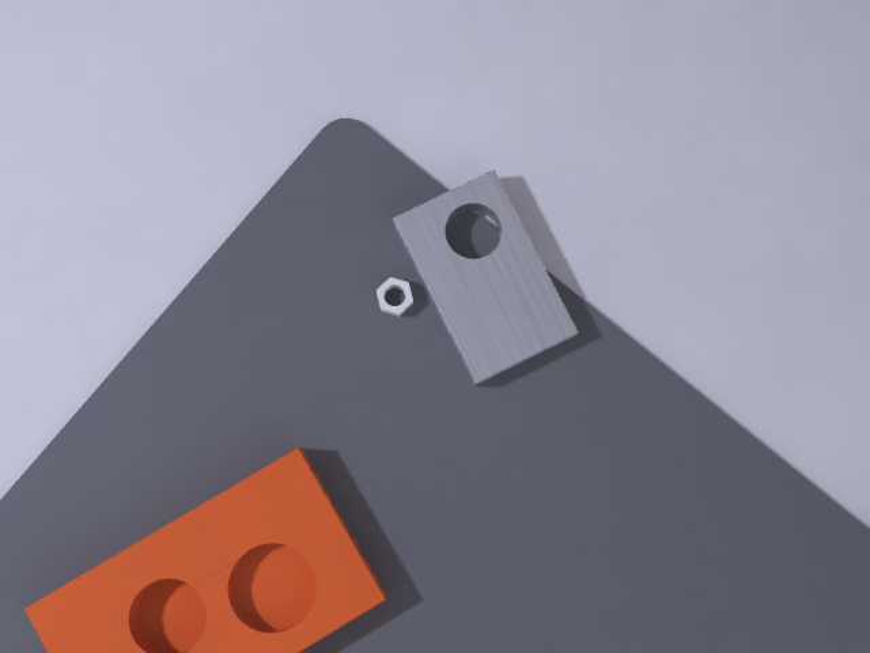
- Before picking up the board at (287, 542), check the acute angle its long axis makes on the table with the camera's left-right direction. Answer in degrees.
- 31 deg
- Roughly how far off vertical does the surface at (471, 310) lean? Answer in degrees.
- 90 deg
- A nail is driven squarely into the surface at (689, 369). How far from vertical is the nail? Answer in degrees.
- 0 deg
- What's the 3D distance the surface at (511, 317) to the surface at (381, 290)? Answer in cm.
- 5.1 cm
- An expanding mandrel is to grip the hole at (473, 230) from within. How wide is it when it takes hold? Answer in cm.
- 2.2 cm
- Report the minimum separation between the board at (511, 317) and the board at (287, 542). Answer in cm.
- 6.9 cm
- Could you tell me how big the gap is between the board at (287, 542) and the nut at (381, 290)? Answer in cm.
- 6.1 cm
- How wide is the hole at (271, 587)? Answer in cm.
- 3.2 cm
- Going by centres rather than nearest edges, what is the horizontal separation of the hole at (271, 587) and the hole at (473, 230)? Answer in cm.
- 15.2 cm
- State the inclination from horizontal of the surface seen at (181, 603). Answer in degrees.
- 0 deg
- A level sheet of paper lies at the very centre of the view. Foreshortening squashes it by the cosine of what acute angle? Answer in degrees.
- 8 deg
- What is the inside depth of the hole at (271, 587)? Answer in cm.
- 0.9 cm
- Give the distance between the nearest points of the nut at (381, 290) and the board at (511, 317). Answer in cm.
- 0.5 cm
